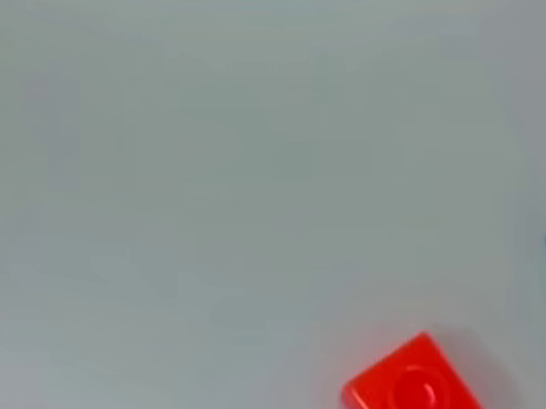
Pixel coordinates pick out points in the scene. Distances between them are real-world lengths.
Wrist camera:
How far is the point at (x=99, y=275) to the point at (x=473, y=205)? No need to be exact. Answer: The distance from the point at (x=99, y=275) to the point at (x=473, y=205) is 6 centimetres.
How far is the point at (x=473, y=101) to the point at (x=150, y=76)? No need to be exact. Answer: The distance from the point at (x=473, y=101) to the point at (x=150, y=76) is 5 centimetres.
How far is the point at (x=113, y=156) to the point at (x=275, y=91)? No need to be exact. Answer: The distance from the point at (x=113, y=156) to the point at (x=275, y=91) is 3 centimetres.
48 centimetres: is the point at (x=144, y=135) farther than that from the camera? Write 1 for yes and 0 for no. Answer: 0
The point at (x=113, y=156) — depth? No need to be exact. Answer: The point at (x=113, y=156) lies at roughly 20 centimetres from the camera.
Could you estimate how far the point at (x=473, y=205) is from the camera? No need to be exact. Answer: The range from the camera to the point at (x=473, y=205) is 20 centimetres.
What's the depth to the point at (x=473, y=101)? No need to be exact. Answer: In camera coordinates, the point at (x=473, y=101) has a depth of 21 centimetres.
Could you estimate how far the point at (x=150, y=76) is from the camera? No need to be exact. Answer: The range from the camera to the point at (x=150, y=76) is 21 centimetres.
